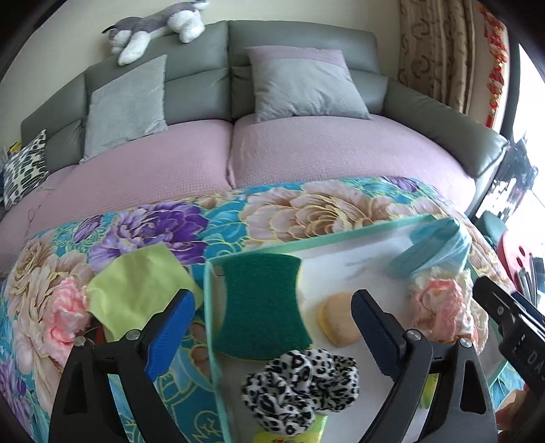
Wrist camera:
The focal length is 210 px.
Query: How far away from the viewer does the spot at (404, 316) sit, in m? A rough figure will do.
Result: Around 0.17 m.
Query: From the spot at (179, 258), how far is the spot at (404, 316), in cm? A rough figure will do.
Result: Approximately 26 cm.
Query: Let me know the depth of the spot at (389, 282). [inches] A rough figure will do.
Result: I'd say 8 in.
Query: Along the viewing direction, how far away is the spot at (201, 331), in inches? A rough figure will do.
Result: I'd estimate 7 in.
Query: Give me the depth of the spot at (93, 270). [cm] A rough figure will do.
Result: About 22 cm from the camera.
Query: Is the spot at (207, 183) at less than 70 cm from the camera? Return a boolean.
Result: True
